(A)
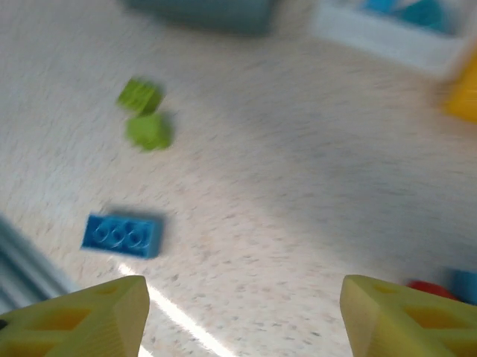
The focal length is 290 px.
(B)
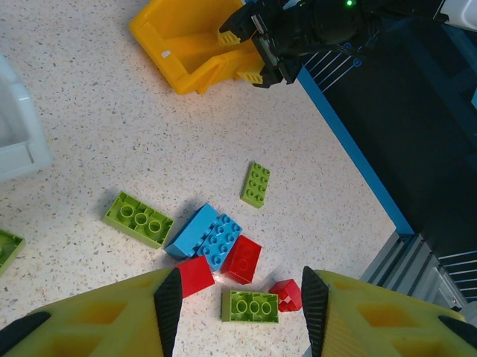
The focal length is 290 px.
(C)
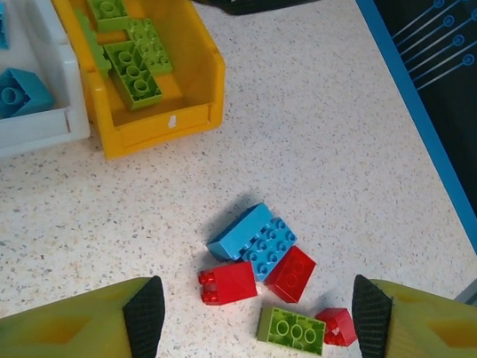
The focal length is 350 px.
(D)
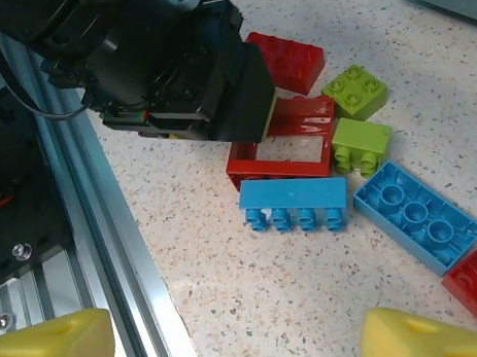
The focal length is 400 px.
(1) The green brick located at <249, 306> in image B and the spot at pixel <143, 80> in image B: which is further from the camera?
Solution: The spot at pixel <143, 80> in image B.
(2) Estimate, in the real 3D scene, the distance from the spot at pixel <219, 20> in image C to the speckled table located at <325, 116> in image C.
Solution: 7.4 inches.
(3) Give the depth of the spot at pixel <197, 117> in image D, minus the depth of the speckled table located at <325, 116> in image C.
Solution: -11.2 inches.
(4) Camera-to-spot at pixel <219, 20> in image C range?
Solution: 17.1 inches.
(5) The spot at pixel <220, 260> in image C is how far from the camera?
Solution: 13.3 inches.
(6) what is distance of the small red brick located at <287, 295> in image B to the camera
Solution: 13.4 inches.
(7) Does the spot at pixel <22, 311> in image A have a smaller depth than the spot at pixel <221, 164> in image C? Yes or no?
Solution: Yes.
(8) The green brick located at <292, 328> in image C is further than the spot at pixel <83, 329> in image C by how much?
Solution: 10.3 inches.
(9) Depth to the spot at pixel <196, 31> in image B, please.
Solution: 19.0 inches.
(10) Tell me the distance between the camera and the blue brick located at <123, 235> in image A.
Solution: 10.0 inches.
